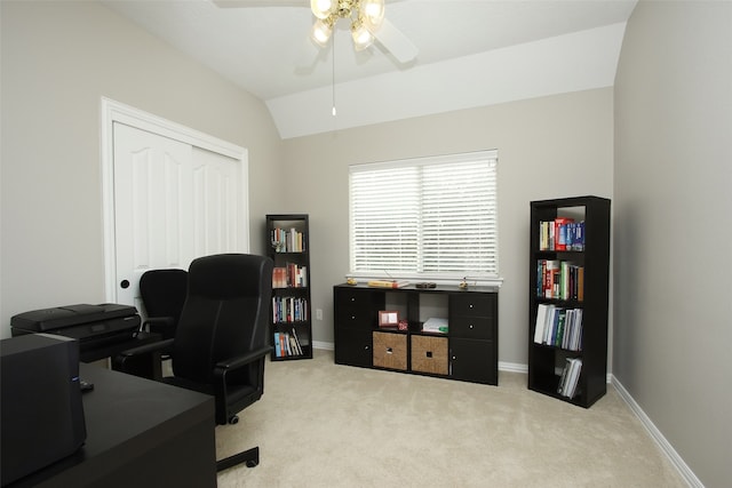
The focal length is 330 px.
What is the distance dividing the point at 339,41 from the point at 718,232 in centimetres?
268

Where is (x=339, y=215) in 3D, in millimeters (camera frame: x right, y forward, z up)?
(-308, 3826, 328)

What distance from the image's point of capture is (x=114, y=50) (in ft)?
7.54

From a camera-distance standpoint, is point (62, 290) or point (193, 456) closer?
point (193, 456)

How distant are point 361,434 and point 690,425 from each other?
1.73 metres

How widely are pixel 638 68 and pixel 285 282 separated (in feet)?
11.2

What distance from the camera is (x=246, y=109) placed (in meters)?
3.53

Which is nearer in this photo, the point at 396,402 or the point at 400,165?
the point at 396,402

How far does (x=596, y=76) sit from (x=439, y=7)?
151 cm

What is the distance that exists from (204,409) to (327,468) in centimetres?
115

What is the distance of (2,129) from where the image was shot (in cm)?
177

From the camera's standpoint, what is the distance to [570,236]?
255 cm

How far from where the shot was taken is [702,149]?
1588mm

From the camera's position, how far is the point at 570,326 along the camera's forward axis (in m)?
2.57

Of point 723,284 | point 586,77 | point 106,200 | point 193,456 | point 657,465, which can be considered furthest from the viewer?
point 586,77

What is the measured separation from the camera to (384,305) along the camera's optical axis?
3582 millimetres

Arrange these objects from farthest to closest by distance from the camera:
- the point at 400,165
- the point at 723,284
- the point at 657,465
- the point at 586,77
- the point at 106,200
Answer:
the point at 400,165 → the point at 586,77 → the point at 106,200 → the point at 657,465 → the point at 723,284

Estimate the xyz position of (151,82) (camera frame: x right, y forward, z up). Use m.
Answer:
(-1.64, 2.56, 1.23)

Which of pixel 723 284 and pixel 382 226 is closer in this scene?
pixel 723 284

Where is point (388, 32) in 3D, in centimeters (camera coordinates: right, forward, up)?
(13, 188, 119)

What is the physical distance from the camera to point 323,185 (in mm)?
3893

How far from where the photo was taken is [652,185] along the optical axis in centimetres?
211

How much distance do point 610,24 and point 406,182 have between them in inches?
79.7
